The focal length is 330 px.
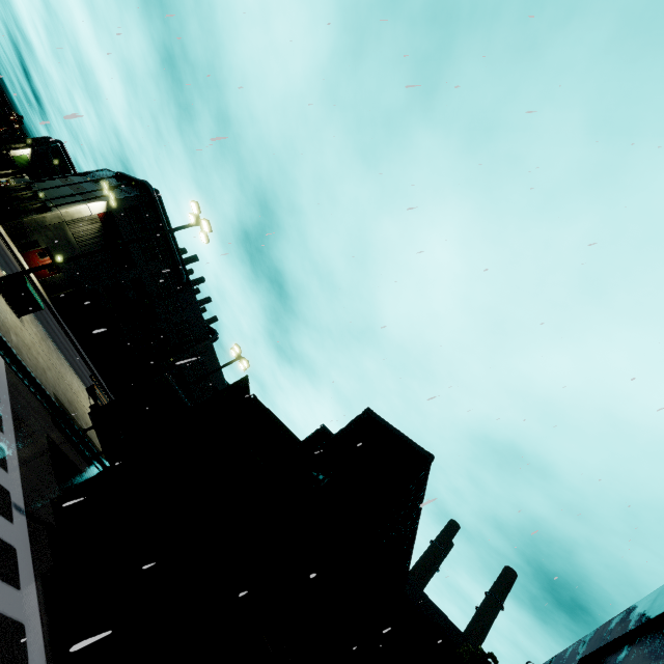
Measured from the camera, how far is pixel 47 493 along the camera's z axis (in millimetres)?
8438

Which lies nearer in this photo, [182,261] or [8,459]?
[8,459]

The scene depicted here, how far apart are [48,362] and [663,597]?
2451cm

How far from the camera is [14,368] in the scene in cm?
1135

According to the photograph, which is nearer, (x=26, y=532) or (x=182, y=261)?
(x=26, y=532)

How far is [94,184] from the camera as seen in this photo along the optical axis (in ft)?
149

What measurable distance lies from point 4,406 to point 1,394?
0.48 m

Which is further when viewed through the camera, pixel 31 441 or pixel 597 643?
pixel 597 643

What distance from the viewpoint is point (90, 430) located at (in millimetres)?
15414

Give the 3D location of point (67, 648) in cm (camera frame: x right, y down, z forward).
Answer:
(-425, 510, 534)

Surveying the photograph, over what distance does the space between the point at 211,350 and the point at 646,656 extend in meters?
52.7

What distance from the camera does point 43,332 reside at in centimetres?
1972

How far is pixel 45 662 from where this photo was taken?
16.3 feet

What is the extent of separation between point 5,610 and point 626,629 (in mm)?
14987

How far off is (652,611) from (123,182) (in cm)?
5896

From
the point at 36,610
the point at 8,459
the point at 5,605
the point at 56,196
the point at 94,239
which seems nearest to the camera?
the point at 5,605

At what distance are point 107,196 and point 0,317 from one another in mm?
33769

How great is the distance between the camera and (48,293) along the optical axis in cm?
3619

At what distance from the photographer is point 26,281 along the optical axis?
15.4 m

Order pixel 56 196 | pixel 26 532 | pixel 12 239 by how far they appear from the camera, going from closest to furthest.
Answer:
pixel 26 532, pixel 12 239, pixel 56 196

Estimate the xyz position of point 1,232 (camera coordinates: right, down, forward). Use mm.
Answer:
(-28413, -8519, 28547)

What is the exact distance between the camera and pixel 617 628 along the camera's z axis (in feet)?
33.7

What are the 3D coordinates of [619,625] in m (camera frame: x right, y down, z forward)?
(8.91, 9.07, 10.27)
